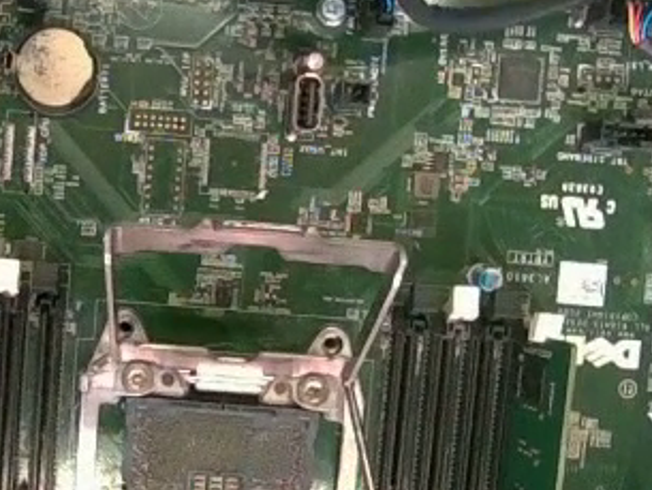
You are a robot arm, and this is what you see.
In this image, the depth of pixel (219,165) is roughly 228 mm.
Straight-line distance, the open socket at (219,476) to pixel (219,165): 84 mm.
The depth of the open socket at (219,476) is 223 mm.
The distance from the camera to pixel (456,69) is 239 mm.
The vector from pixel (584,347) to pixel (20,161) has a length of 163 mm.
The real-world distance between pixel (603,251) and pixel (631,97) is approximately 42 mm.
